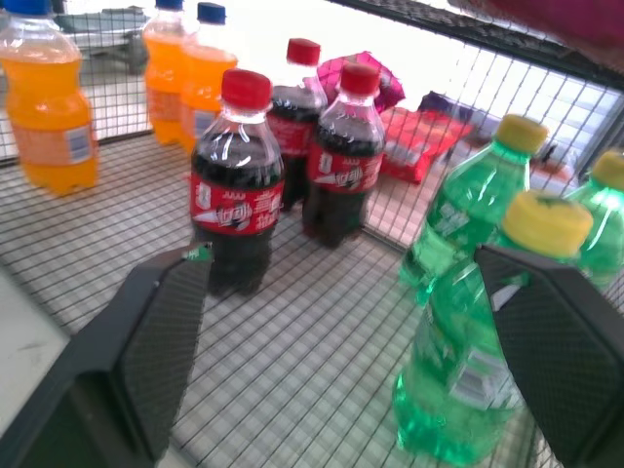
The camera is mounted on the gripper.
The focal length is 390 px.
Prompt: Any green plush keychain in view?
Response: No.

